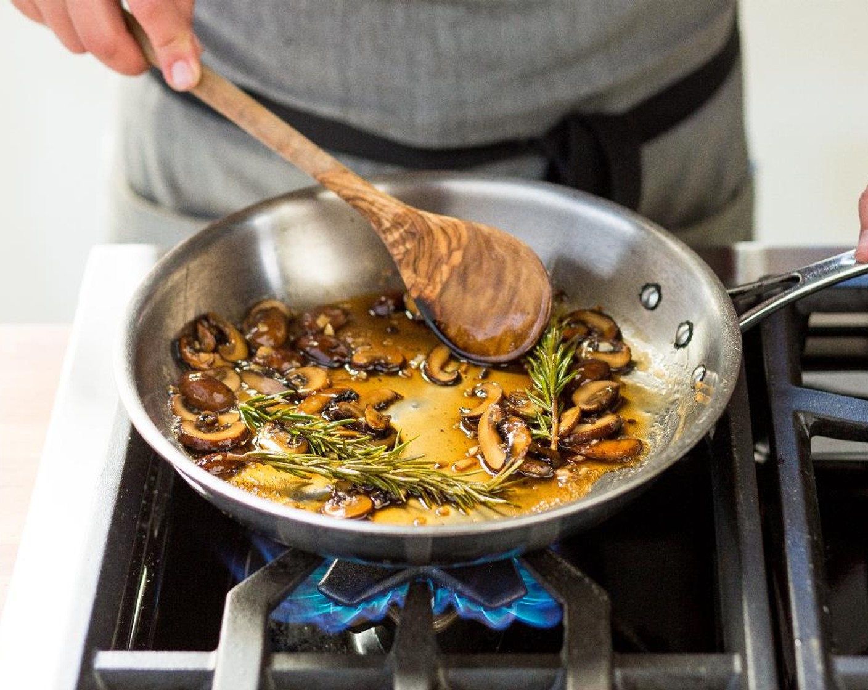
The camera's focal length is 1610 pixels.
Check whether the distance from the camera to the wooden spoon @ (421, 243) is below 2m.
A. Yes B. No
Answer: A.
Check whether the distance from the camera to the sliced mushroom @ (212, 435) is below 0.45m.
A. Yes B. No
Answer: B.
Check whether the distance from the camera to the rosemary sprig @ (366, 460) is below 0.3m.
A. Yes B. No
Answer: B.
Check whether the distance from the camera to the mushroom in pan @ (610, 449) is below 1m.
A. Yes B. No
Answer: A.
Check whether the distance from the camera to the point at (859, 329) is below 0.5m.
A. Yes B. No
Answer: B.
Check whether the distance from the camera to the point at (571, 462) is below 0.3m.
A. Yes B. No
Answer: B.
